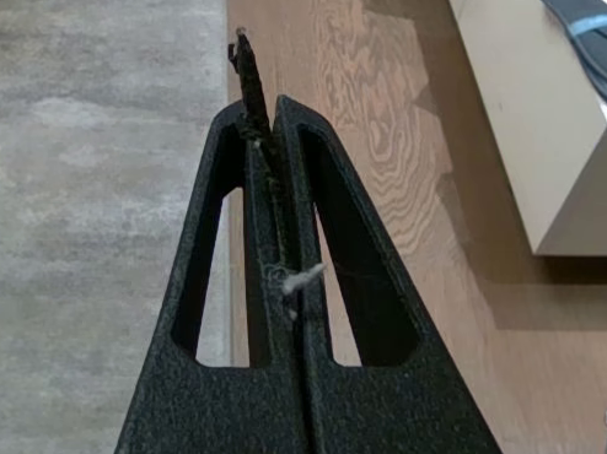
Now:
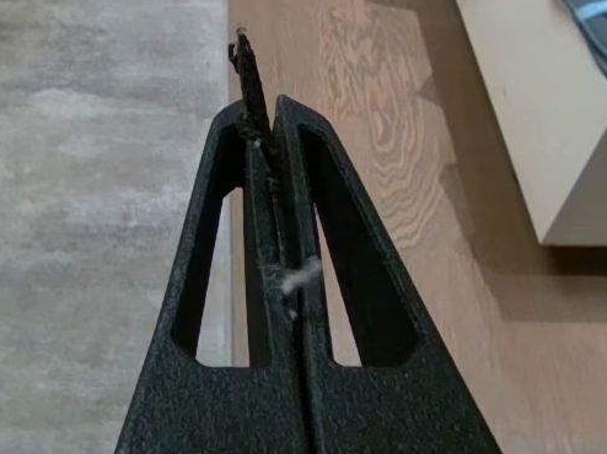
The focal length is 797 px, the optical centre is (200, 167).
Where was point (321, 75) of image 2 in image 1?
[319, 84]
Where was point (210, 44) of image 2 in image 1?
[210, 52]
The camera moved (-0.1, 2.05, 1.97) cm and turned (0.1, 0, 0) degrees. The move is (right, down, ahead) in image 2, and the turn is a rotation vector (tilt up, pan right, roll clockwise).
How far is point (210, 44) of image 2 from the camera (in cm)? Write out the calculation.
Match in image 1: (210, 52)
Lens distortion: small
Without the rotation = (210, 52) rotated by (-0.1, 0, 0) degrees = (210, 53)
Disparity in y = 53 - 44 = 9 px, too small to triangulate
Depth ≈ 166.2 cm
